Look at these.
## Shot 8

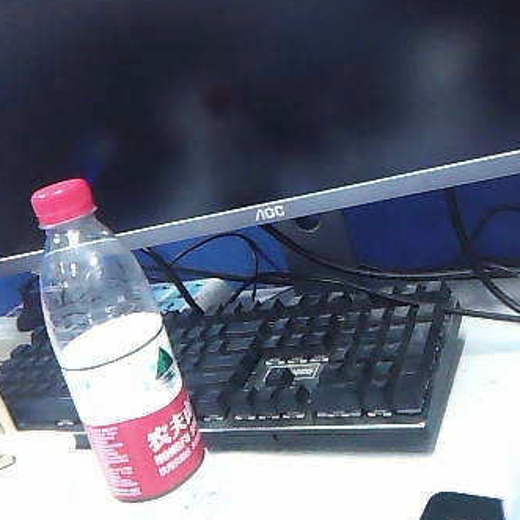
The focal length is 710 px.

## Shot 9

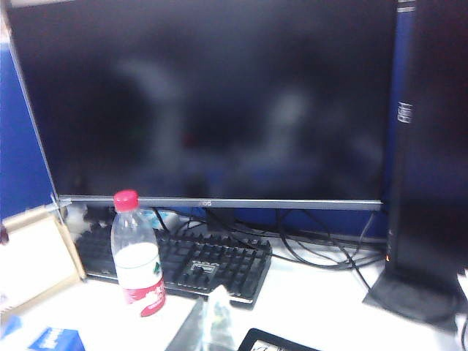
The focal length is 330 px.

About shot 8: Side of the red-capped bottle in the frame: left.
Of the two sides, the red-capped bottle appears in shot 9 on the left.
